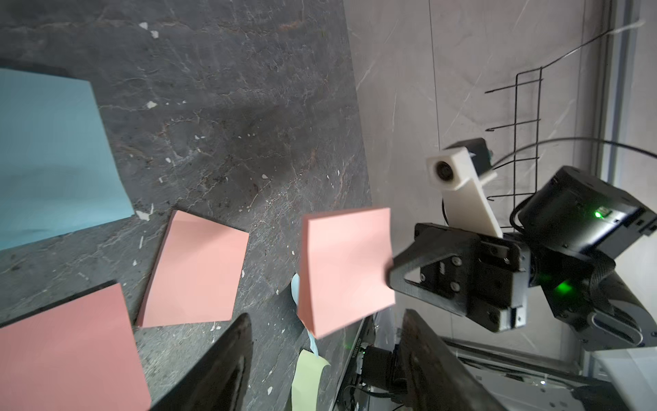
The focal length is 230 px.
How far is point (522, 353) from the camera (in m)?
0.65
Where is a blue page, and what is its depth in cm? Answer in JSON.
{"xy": [62, 193], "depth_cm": 11.7}
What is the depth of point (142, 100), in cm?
16.3
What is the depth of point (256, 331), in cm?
24.4
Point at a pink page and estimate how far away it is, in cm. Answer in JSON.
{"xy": [195, 278], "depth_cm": 18.4}
